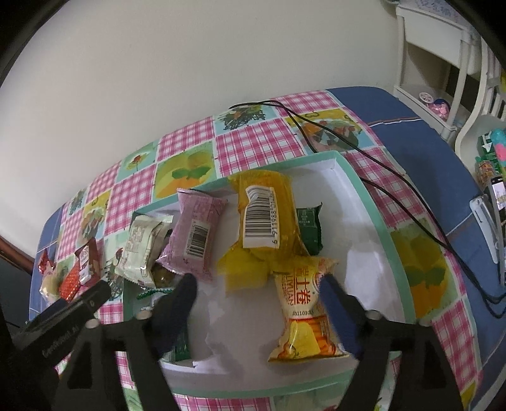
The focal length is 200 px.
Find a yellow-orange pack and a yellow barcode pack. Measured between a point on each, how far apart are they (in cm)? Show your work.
Yellow-orange pack: pixel (304, 307), depth ~ 13.1 cm
Yellow barcode pack: pixel (266, 215), depth ~ 13.6 cm
Gap in the image plane ~ 7.3 cm
Depth gap = 13.6 - 13.1 = 0.5 cm
Straight-line distance = sqrt(gap in the image plane**2 + depth gap**2) = sqrt(7.3**2 + 0.5**2) = 7.3 cm
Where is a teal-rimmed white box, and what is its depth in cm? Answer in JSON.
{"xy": [357, 187], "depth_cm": 19.4}
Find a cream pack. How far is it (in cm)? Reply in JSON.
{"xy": [142, 250], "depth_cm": 18.7}
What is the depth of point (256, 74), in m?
0.317
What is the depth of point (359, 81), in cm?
34.0
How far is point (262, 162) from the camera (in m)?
0.263
